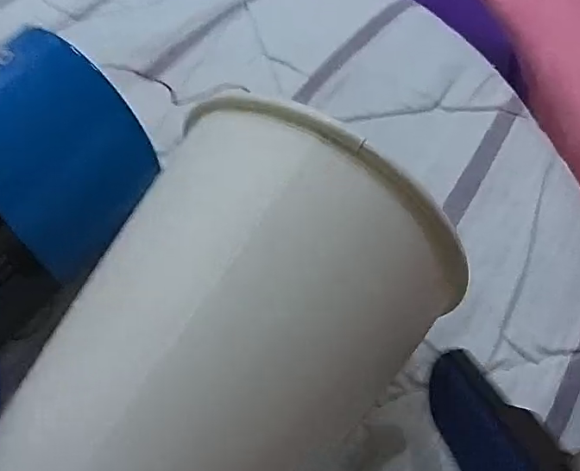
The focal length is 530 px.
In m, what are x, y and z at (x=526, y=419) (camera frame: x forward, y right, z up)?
(0.087, 0.044, -0.034)

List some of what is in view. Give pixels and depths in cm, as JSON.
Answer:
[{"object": "striped quilt", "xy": [309, 50], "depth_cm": 20.5}, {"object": "white paper cup", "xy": [223, 352], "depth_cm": 7.9}]

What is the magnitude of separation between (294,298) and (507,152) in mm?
127

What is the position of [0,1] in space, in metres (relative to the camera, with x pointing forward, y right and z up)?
(0.243, -0.157, 0.130)

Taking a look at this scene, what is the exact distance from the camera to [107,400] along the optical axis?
2.98 inches

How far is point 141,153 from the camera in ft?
0.42

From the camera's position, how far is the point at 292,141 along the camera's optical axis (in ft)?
0.29

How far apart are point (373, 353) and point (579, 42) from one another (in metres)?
0.52

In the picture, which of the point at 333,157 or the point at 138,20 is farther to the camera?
the point at 138,20

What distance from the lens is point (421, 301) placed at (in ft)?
0.31

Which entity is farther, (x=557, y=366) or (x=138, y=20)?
(x=138, y=20)

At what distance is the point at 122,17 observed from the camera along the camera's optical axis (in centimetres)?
22.4

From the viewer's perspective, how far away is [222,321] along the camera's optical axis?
80 mm

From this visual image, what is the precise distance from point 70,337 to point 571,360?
131 millimetres

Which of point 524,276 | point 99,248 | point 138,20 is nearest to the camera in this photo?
point 99,248

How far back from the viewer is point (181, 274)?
0.08 meters

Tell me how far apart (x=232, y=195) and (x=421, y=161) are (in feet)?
0.34

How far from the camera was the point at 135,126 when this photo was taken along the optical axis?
0.414 ft
